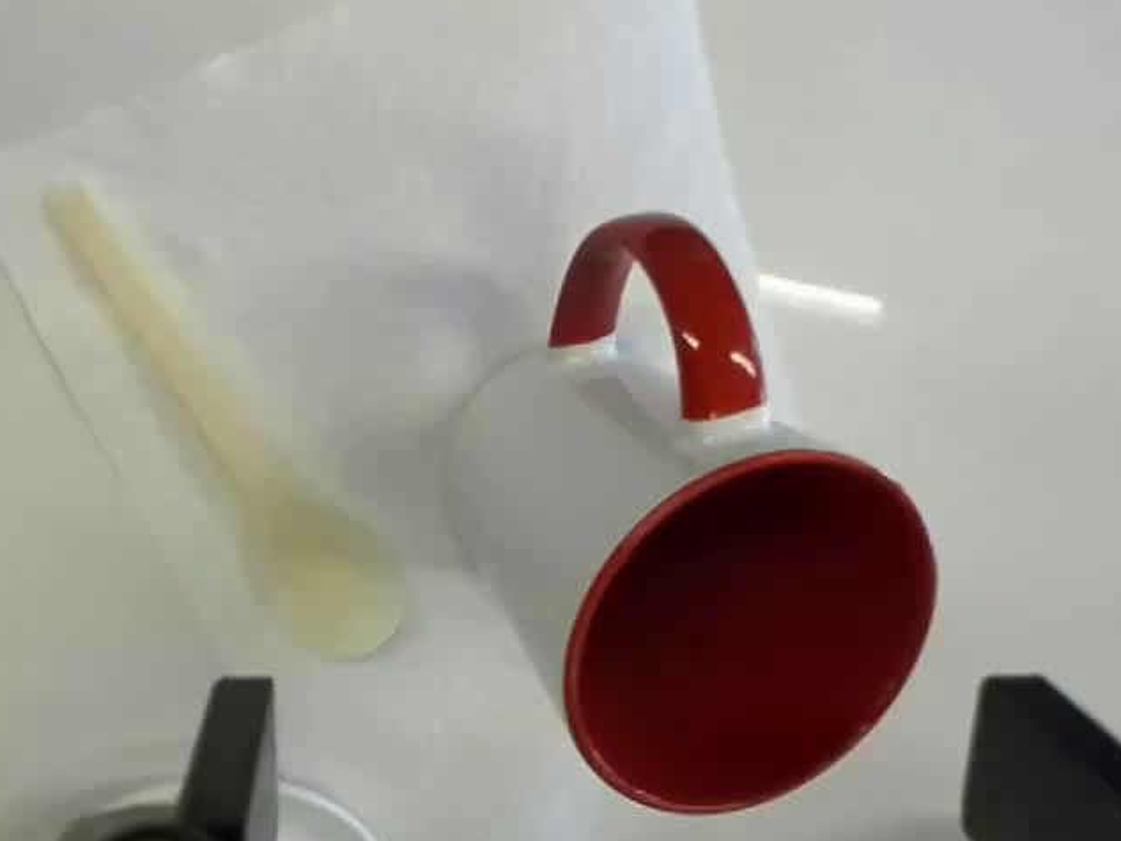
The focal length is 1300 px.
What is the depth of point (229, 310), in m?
0.326
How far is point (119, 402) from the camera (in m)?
0.329
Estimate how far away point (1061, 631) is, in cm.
45.2
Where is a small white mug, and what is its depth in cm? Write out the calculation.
Position in the image: (703, 555)
Edge pixels: (529, 350), (845, 754)
Apparent span = sqrt((845 - 529)^2 + (754 - 350)^2) = 513 px
Real span ≈ 12.7 cm
Depth = focal length * real span / apparent span = 1300 * 12.7 / 513 = 32.2 cm
